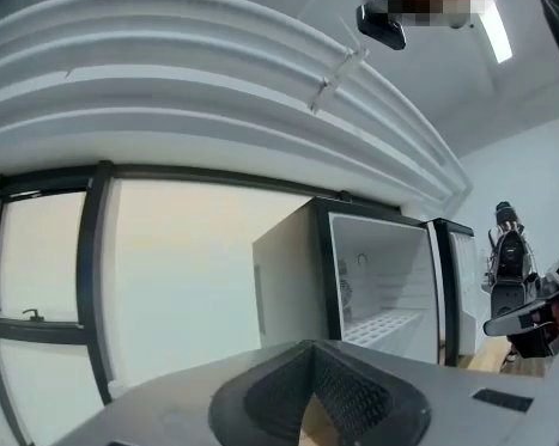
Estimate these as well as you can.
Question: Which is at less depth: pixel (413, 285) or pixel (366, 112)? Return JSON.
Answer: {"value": "pixel (413, 285)"}

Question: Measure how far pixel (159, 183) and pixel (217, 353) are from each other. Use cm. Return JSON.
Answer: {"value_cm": 100.1}

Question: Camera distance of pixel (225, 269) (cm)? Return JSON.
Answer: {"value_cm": 98.4}

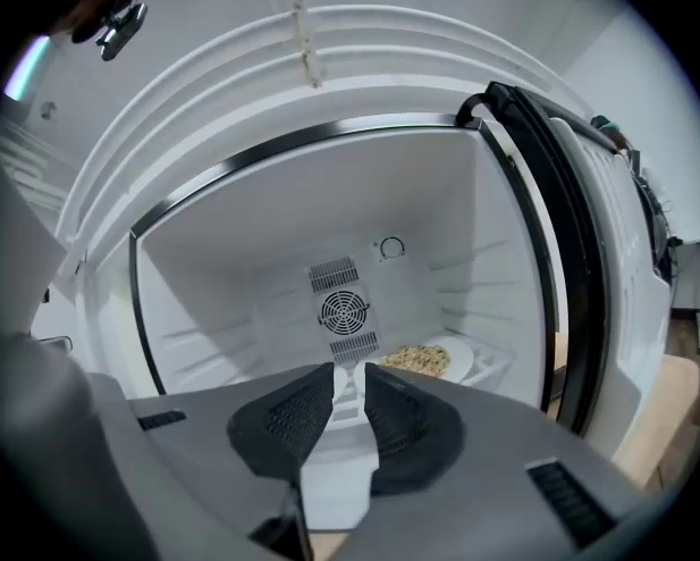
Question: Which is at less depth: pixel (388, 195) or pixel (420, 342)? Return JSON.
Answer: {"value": "pixel (388, 195)"}

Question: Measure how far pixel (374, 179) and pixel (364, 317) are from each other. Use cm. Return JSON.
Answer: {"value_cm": 22.7}

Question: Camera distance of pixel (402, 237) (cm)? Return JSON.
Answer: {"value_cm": 31.5}

